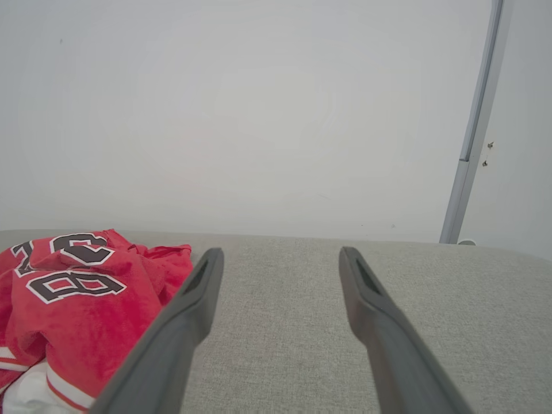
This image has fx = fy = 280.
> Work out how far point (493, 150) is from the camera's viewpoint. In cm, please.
Point (493, 150) sits about 57.5 centimetres away.
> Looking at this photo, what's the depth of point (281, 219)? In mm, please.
Approximately 642 millimetres.
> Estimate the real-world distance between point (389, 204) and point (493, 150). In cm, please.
Roughly 23.0 centimetres in a straight line.
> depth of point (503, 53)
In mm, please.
About 506 millimetres from the camera.
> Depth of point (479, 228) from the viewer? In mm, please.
Looks like 641 millimetres.
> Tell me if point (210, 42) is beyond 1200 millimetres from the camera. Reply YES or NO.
NO
